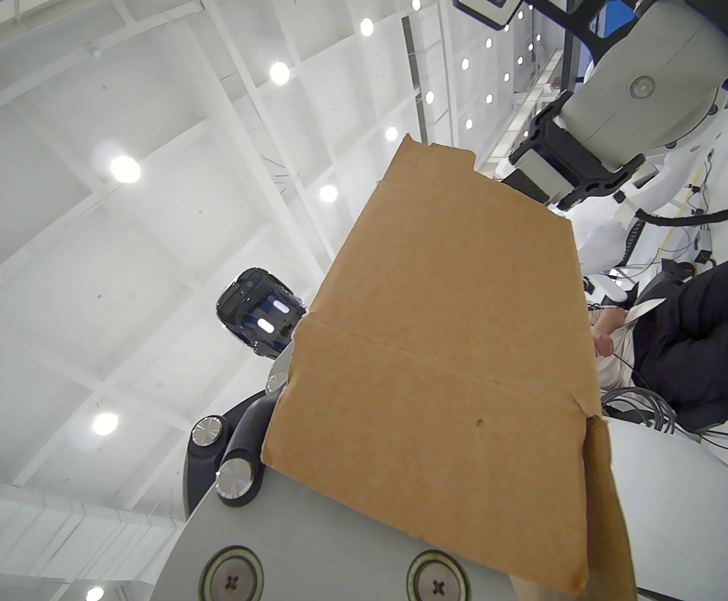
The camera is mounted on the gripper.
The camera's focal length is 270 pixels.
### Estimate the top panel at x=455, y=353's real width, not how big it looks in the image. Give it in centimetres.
7.9 centimetres

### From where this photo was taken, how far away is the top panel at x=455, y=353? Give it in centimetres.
The camera is 7.1 centimetres from the top panel at x=455, y=353.

